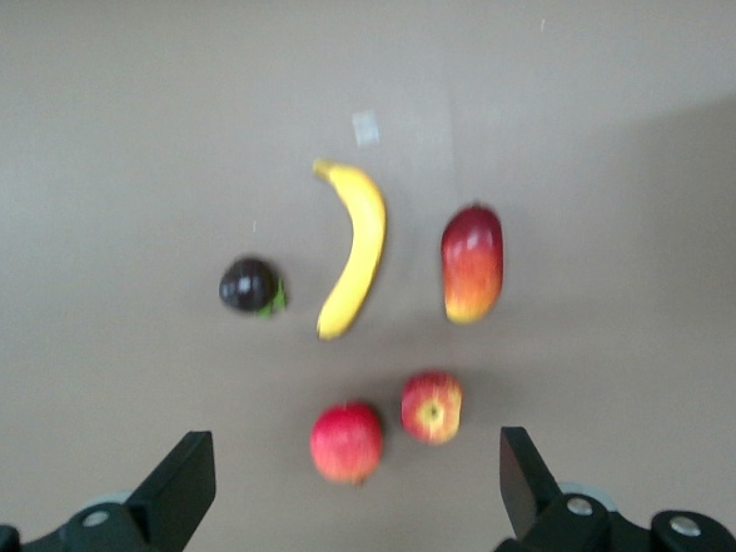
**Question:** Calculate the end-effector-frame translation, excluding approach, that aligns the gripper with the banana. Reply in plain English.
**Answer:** 2.2 cm to the left and 9.7 cm up to line up with the banana.

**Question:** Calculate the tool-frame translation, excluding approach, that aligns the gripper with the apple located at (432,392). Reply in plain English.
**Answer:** Aligning the claw with the apple located at (432,392) in the tool frame takes 5.1 cm to the right and 9.9 cm down.

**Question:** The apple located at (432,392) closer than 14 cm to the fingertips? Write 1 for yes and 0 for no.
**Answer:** 0

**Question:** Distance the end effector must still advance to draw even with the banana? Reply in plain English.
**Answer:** The banana: 34.8 cm.

